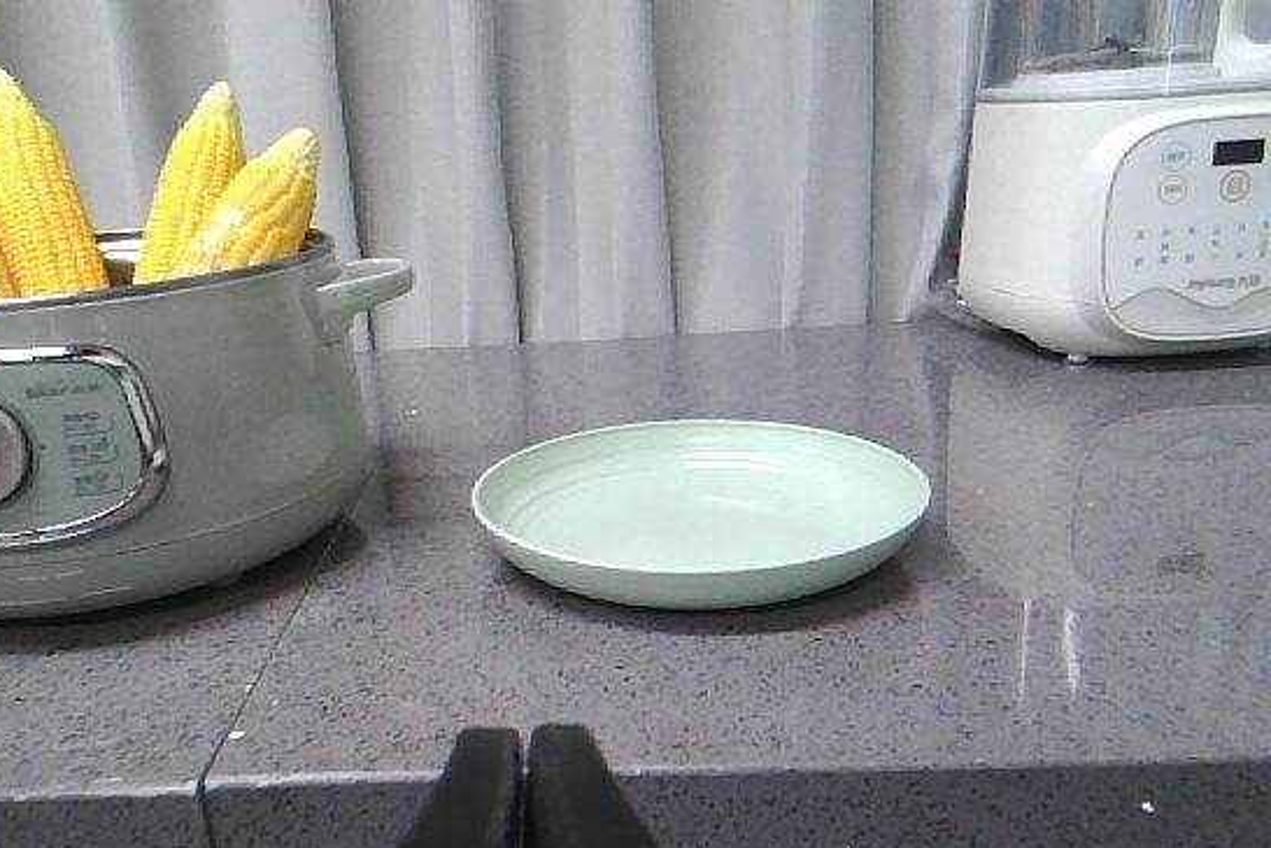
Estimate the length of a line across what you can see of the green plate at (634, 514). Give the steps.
Physical span ≈ 18.3 cm
Edges: (476, 514), (922, 514)
Span in pixels = 922 - 476 = 446 px
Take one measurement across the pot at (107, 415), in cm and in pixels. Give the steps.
Physical span ≈ 12.1 cm
Edges: (92, 291), (130, 601)
Span in pixels = sqrt((130 - 92)^2 + (601 - 291)^2) = 312 px
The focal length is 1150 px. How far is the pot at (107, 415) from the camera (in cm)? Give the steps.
Distance from the camera = focal length * physical span / span in pixels = 1150 * 12.1 / 312 = 44.6 cm
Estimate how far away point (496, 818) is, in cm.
9.6
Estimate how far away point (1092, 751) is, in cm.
34.8
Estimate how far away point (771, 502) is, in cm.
53.0
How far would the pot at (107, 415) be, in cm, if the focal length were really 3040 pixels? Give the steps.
Distance from the camera = focal length * physical span / span in pixels = 3040 * 12.1 / 312 = 117.9 cm
